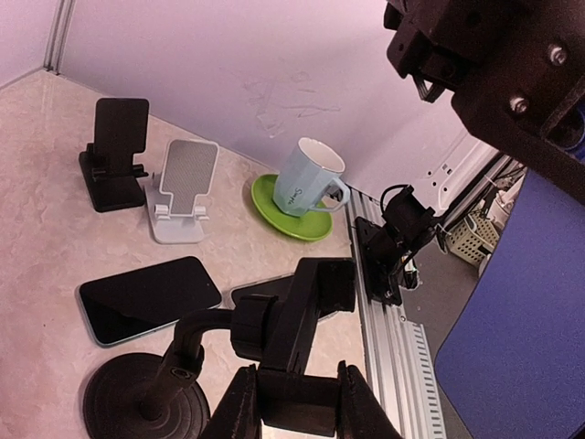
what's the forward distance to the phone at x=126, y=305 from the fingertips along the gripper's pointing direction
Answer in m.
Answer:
0.154
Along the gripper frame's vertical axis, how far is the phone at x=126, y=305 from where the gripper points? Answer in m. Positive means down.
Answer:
0.112
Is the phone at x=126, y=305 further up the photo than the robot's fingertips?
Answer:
yes
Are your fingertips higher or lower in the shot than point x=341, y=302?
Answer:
lower
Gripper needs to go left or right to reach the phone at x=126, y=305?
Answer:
left
